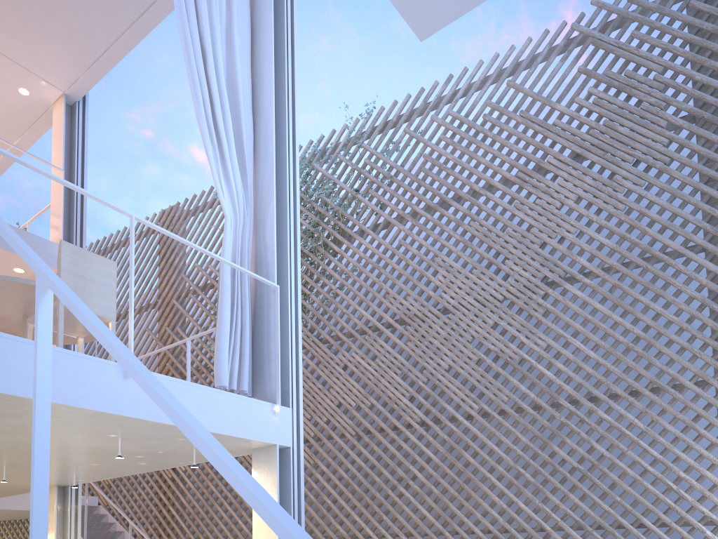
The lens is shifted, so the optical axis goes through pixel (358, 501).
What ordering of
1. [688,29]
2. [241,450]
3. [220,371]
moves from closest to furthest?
[220,371], [241,450], [688,29]

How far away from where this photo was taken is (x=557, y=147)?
479 centimetres

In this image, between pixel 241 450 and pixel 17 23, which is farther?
pixel 17 23

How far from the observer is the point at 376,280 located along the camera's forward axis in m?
4.26

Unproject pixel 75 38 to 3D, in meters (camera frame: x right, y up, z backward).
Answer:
(-1.62, 2.63, -3.29)

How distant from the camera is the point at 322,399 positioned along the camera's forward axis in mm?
4445

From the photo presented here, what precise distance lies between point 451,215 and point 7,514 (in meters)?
4.85

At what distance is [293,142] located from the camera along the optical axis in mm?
2579

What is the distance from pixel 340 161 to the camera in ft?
14.9

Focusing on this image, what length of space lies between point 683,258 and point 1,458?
14.9 ft

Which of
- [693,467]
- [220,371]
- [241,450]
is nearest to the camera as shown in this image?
[220,371]

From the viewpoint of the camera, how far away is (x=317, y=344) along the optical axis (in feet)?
15.3

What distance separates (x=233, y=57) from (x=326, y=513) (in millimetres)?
2758

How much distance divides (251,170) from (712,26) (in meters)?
2.83

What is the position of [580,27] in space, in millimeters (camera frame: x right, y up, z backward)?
(1385, 2955, -3600)

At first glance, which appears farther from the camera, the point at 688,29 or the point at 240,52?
the point at 688,29

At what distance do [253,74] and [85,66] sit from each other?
1.66 meters

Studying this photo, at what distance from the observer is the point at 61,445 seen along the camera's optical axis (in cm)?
226

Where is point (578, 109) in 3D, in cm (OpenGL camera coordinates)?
(138, 247, -364)

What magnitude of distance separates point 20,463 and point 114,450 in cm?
62

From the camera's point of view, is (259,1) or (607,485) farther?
(607,485)

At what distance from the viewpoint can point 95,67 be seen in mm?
3479

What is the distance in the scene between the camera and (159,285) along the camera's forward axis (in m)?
5.63
